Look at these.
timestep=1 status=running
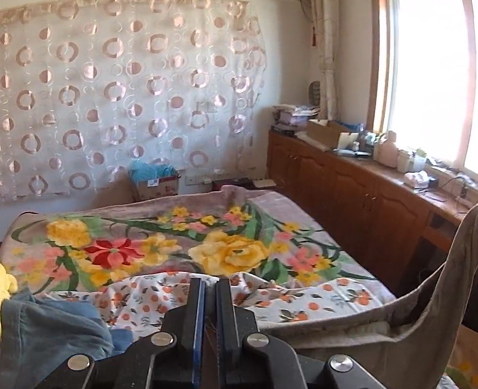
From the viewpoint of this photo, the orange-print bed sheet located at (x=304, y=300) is 46.2 cm away.
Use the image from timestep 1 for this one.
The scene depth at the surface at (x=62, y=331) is 21.3 cm.
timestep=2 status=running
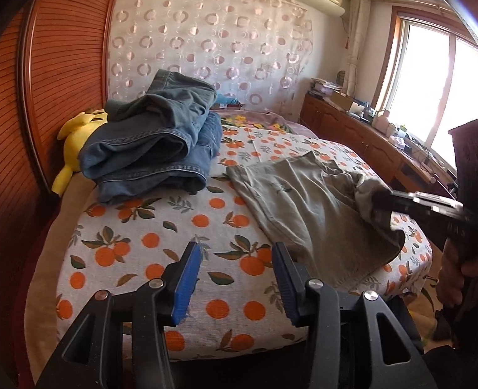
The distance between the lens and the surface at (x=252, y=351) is 13.7 cm.
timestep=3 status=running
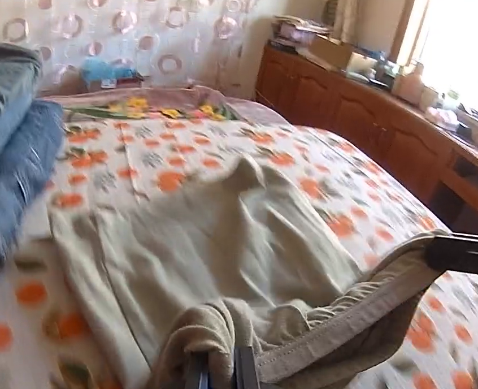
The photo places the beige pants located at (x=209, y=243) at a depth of 25.3 cm.
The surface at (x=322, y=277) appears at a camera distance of 23.8 cm.
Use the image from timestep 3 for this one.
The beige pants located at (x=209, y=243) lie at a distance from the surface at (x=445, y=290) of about 24.8 cm.
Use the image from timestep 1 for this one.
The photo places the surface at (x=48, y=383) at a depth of 4.4 cm.
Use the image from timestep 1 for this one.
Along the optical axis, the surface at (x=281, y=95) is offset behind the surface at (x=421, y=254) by 99.5 cm.
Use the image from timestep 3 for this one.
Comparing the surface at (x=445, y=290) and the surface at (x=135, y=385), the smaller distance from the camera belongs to the surface at (x=135, y=385).
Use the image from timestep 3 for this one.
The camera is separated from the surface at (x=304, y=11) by 229.9 cm.
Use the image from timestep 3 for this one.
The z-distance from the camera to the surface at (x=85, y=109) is 117.6 cm.
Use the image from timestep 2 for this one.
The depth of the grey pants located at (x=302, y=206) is 27.5 cm.
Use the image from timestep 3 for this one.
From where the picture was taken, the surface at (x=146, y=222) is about 26.4 cm away.
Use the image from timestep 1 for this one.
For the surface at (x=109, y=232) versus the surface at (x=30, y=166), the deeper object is the surface at (x=30, y=166).
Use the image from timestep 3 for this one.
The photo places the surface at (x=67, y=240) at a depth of 23.0 cm.
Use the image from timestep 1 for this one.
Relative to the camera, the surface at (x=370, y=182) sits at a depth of 149.1 cm.
